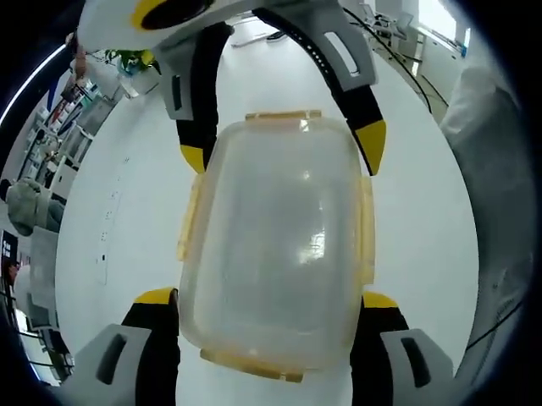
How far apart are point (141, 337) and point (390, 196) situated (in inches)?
8.81

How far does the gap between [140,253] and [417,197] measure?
1.185 ft

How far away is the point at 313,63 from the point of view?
28.4 centimetres

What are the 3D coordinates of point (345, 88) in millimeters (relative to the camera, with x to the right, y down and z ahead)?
(39, -62, 71)

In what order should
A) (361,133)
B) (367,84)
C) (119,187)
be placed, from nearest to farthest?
(367,84) < (361,133) < (119,187)

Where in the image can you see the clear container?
[275, 249]

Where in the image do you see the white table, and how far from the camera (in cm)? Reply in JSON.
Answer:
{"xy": [127, 220], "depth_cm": 23.1}

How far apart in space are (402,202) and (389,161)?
54mm

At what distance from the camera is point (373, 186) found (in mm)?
165

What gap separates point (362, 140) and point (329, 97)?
19.6 centimetres

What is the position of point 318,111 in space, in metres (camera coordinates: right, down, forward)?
(0.068, -0.133, 0.211)

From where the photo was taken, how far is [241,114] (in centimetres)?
24.9

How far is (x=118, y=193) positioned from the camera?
0.265m

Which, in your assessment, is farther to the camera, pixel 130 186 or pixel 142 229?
pixel 130 186

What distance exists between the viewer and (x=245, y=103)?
26.0cm

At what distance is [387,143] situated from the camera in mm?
180

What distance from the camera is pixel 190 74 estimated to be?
0.234ft

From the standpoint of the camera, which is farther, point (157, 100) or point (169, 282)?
point (157, 100)

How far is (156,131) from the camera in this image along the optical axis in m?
0.305
